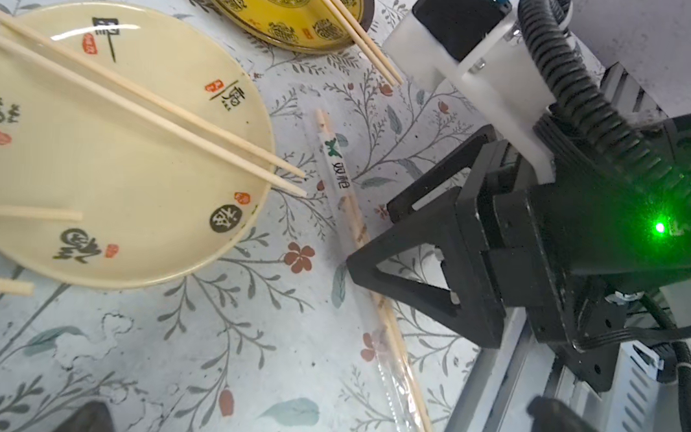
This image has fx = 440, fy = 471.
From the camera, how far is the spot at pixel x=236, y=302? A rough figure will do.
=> 9 inches
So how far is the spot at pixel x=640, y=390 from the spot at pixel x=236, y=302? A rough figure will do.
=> 12 inches
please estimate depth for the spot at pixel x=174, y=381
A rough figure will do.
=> 8 inches
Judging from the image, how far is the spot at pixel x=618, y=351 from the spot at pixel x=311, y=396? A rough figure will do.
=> 9 inches
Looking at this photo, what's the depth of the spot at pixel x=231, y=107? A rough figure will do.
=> 10 inches
